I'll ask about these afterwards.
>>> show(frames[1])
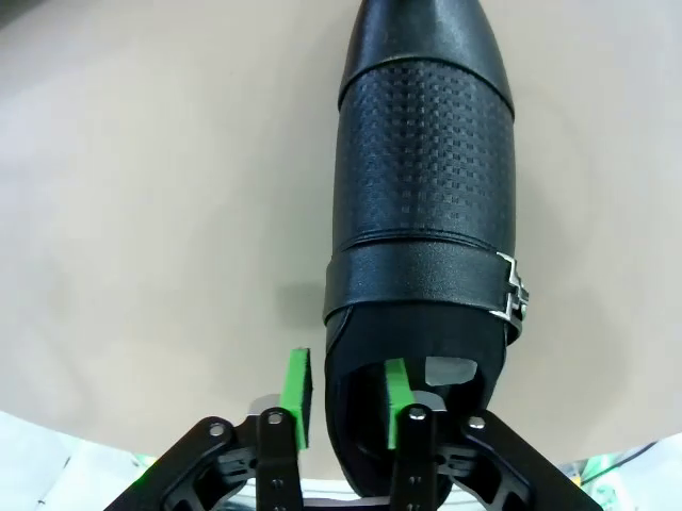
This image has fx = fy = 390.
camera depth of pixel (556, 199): 7.6in
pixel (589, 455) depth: 9.8in
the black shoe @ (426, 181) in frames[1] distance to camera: 5.3in
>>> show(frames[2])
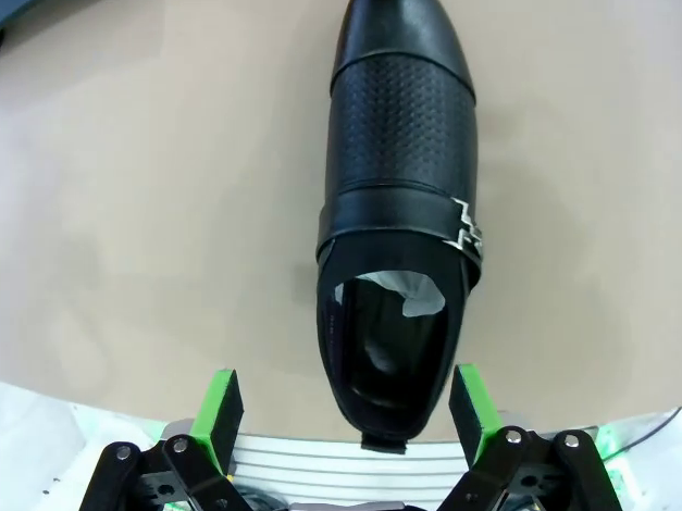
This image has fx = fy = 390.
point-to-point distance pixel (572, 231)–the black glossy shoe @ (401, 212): 5.9in
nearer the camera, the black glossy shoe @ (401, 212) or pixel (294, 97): the black glossy shoe @ (401, 212)
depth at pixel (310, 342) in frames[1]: 9.3in
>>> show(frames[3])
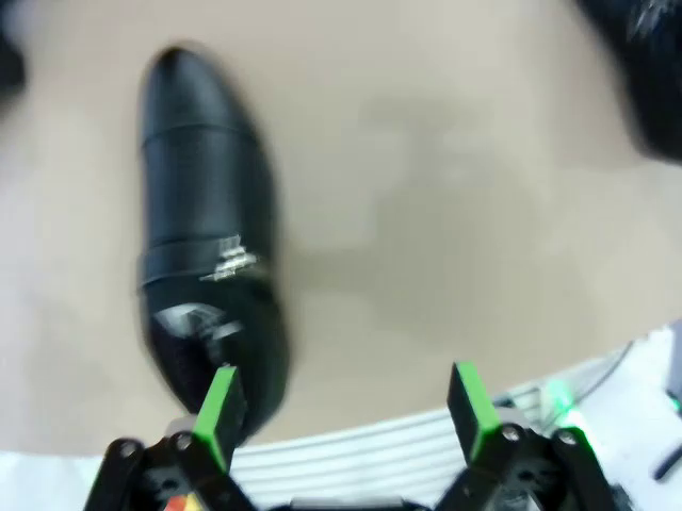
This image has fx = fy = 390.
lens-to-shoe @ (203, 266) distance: 7.9in
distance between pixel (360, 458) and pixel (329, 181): 16.3in
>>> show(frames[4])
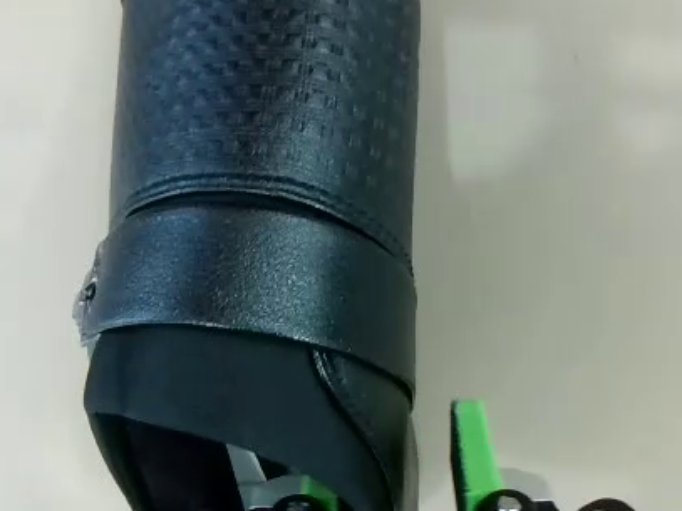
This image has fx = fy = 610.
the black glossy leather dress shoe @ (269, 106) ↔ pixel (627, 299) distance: 5.0in
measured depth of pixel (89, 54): 7.4in
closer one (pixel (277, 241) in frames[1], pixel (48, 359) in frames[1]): pixel (277, 241) in frames[1]
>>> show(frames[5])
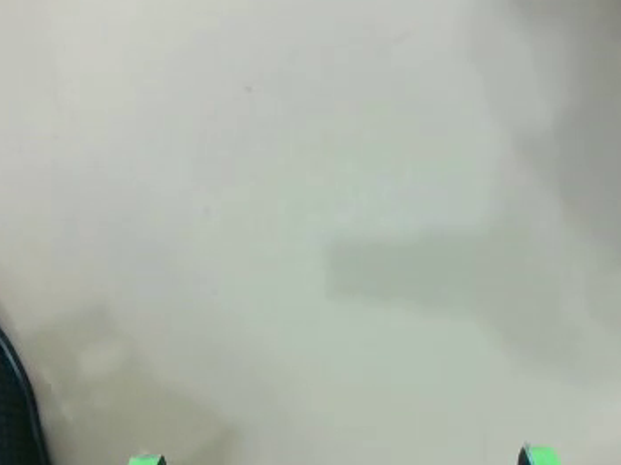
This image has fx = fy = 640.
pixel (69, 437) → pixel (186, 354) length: 3.9in
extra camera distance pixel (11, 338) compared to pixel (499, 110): 3.1in
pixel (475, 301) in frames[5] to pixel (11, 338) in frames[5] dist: 10.0in
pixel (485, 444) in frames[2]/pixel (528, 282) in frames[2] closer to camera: pixel (485, 444) in frames[2]
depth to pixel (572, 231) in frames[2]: 9.4in
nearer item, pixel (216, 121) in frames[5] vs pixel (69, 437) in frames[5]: pixel (216, 121) in frames[5]
